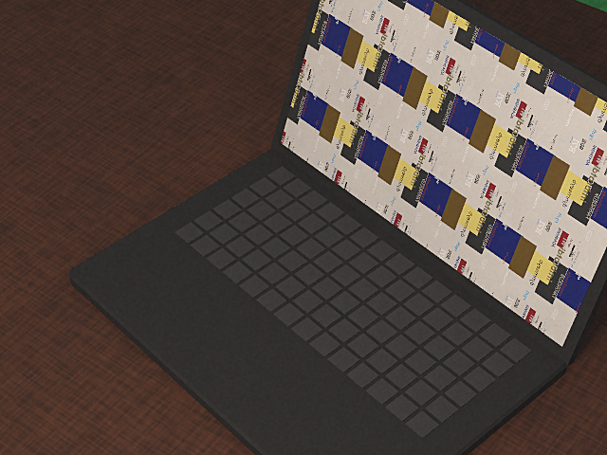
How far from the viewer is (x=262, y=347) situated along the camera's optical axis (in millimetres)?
922

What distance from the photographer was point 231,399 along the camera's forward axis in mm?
889

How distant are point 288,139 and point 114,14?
0.886 ft

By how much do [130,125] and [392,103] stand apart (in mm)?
255

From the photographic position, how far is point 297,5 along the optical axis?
4.056 ft

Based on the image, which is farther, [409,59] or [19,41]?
[19,41]

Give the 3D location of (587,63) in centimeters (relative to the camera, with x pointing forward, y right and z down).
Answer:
(117.2, 25.5, -14.8)

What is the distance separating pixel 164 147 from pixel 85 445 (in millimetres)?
304

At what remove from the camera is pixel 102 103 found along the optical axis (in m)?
1.133

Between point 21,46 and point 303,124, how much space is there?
310 millimetres

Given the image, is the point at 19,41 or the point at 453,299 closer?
the point at 453,299

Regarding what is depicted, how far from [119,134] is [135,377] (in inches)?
10.43

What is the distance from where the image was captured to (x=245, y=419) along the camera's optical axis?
877 mm

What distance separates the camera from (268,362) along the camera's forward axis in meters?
0.912

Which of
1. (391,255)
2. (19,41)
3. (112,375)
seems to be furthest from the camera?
(19,41)

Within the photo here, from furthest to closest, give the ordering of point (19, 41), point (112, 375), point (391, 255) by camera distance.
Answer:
point (19, 41), point (391, 255), point (112, 375)

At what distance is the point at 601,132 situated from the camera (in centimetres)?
85.2

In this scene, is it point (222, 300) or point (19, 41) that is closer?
point (222, 300)

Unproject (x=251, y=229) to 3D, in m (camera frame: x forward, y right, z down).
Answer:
(1.004, -0.040, 0.002)

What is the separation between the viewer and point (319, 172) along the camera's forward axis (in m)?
1.041

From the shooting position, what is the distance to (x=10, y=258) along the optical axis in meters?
1.001

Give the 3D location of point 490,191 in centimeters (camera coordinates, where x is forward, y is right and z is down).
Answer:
(92.5, 13.3, -2.6)

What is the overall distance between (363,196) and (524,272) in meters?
0.153
